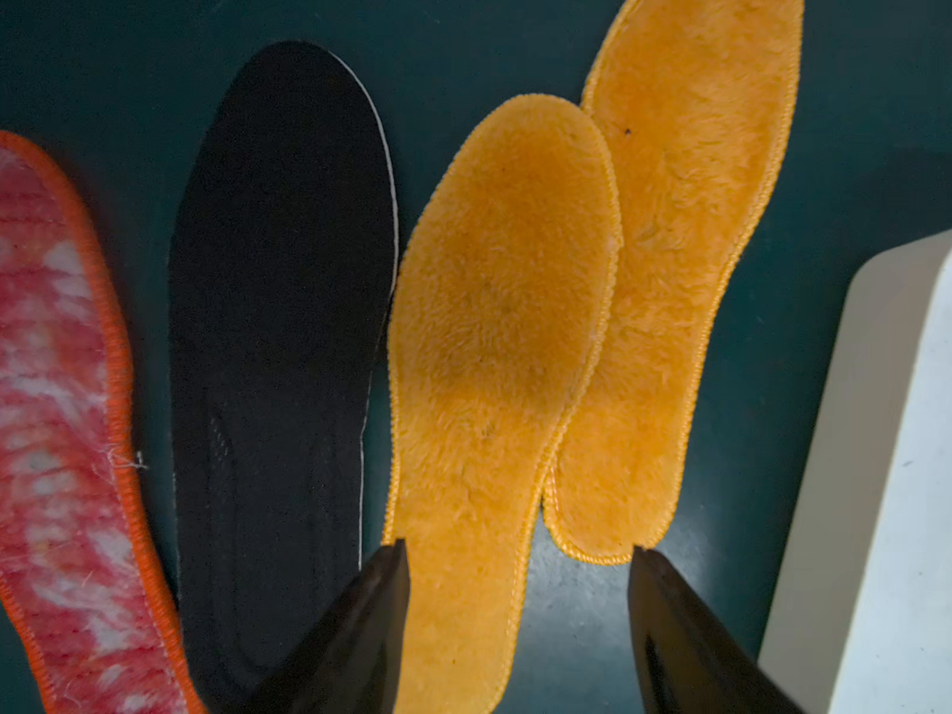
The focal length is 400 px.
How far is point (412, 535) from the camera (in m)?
0.15
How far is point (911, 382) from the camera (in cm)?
13.0
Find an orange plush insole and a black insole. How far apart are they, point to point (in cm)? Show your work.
Orange plush insole: at (499, 340), depth ≈ 14.3 cm
Black insole: at (278, 309), depth ≈ 14.7 cm
Offset across the image ≈ 8.2 cm
Depth offset = 14.7 − 14.3 = 0.4 cm
Total distance = √(offset across the image² + depth offset²) = √(8.2² + 0.4²) = 8.2 cm
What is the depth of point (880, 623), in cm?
17.5
